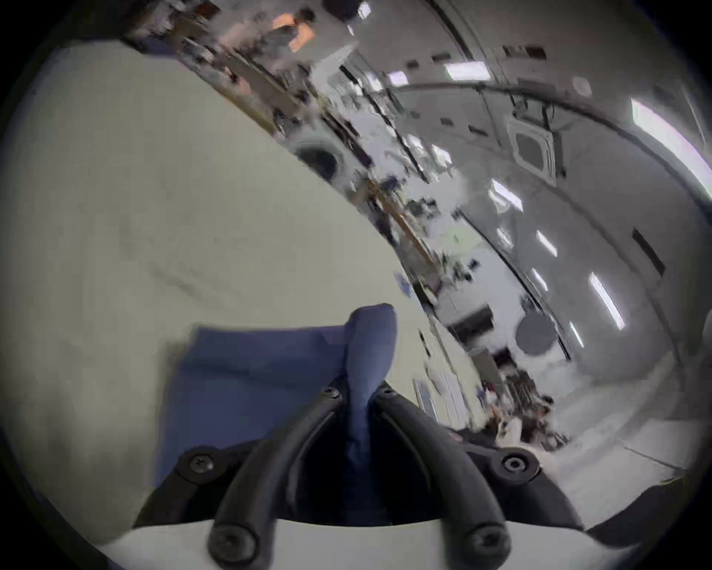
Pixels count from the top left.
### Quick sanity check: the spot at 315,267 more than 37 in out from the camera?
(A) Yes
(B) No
B

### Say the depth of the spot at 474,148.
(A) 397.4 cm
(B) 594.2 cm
B

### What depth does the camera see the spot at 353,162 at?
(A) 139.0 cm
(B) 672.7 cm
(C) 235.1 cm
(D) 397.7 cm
A

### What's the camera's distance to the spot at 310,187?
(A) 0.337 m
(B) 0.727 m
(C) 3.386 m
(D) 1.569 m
B

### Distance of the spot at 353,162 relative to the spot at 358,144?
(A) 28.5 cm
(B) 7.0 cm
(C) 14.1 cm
C

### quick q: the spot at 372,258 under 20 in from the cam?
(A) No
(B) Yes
A

